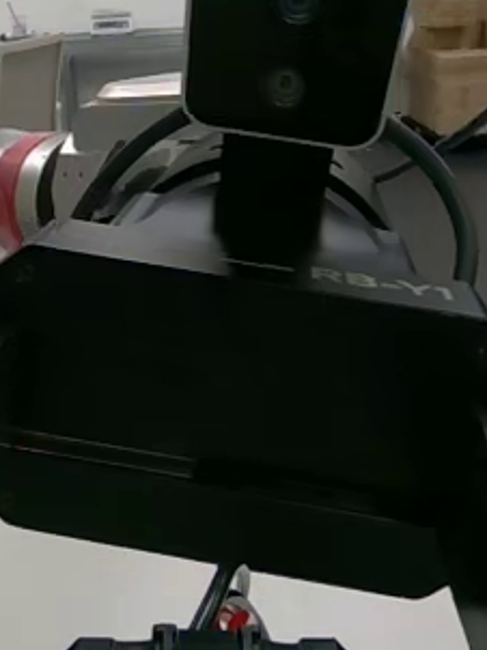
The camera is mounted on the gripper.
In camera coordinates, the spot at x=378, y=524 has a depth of 0.18 m.
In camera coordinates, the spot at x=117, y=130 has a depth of 0.37 m.
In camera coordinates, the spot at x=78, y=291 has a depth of 0.17 m.
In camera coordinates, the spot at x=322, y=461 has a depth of 0.18 m.
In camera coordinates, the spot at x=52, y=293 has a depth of 0.17 m.
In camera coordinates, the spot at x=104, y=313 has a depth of 0.17 m.
